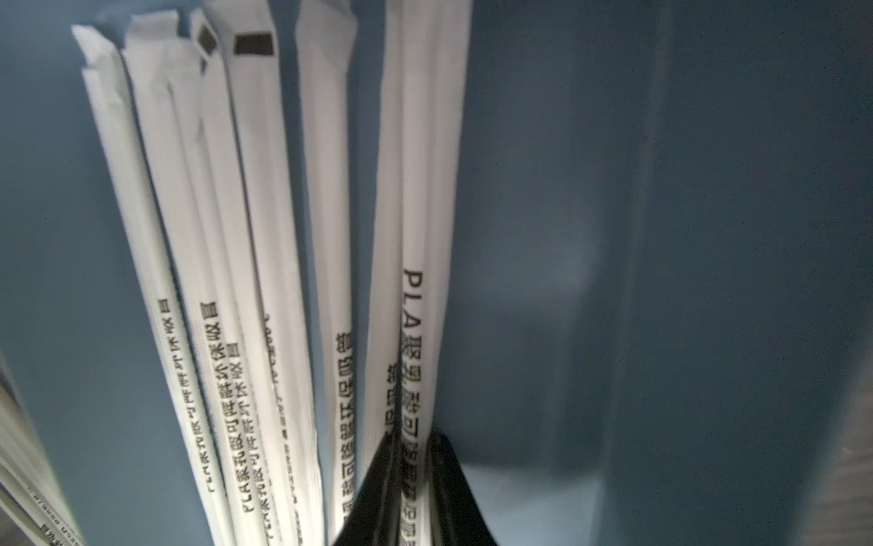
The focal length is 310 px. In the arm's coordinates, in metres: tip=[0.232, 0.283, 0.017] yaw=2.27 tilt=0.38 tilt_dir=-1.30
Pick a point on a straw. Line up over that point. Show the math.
Straw: pixel (424, 189)
Where the gripper would land: (426, 448)
Offset right in the image ≈ 0.001 m
Offset up in the image ≈ 0.074 m
Image right, in the arm's axes = (cos(yaw), sin(yaw)) = (cos(2.27), sin(2.27)) = (-0.644, 0.765)
Image up, in the arm's axes = (-sin(yaw), cos(yaw)) = (-0.765, -0.644)
Move = offset right × image right + offset up × image up = 0.001 × (-0.644, 0.765) + 0.074 × (-0.765, -0.644) = (-0.057, -0.047) m
New position = tip + move = (0.232, 0.283) + (-0.057, -0.047) = (0.175, 0.236) m
Length of the move = √((-0.057)² + (-0.047)²) = 0.074 m
Lined up to begin with (within 0.02 m)? 0.074 ≥ 0.02, so no
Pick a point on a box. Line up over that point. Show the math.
Box: pixel (662, 236)
Where the gripper would land: (426, 448)
Offset right in the image ≈ 0.051 m
Offset up in the image ≈ 0.065 m
Image right, in the arm's axes = (cos(yaw), sin(yaw)) = (cos(2.27), sin(2.27)) = (-0.644, 0.765)
Image up, in the arm's axes = (-sin(yaw), cos(yaw)) = (-0.765, -0.644)
Move = offset right × image right + offset up × image up = 0.051 × (-0.644, 0.765) + 0.065 × (-0.765, -0.644) = (-0.083, -0.003) m
New position = tip + move = (0.232, 0.283) + (-0.083, -0.003) = (0.149, 0.280) m
Length of the move = √((-0.083)² + (-0.003)²) = 0.083 m
Lined up to begin with (within 0.02 m)? 0.083 ≥ 0.02, so no
